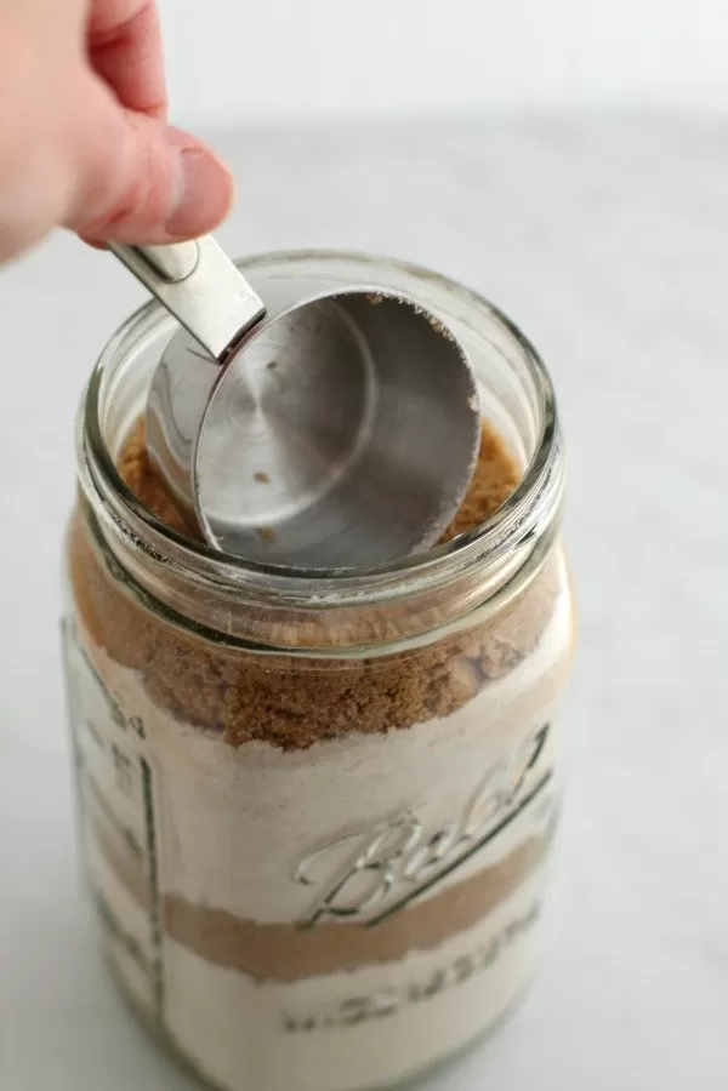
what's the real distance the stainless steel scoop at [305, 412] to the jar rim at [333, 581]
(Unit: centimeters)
The actual distance between the stainless steel scoop at [305, 412] and the jar rim at [333, 581] is close to 6.3 centimeters.
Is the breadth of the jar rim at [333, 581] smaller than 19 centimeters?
yep
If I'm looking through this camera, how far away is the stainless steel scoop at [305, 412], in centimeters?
The stainless steel scoop at [305, 412] sits 41.7 centimeters from the camera.
